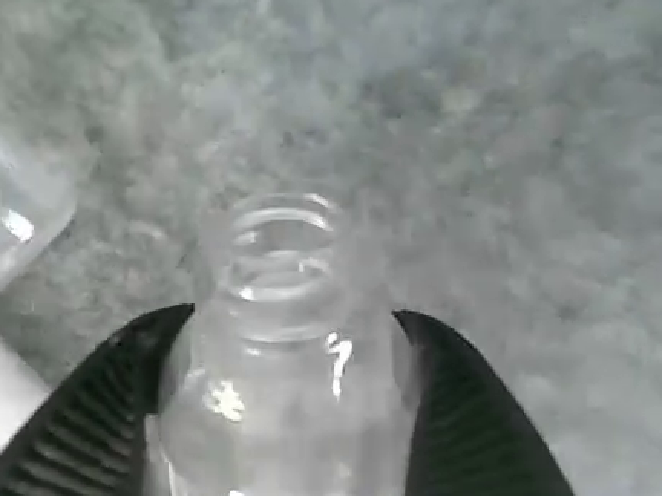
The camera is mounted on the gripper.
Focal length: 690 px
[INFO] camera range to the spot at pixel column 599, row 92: 0.117 meters
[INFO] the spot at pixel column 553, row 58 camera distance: 0.115 meters
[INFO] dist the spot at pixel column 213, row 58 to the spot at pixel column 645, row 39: 0.072 meters
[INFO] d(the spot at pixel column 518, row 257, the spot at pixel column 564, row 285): 0.011 meters
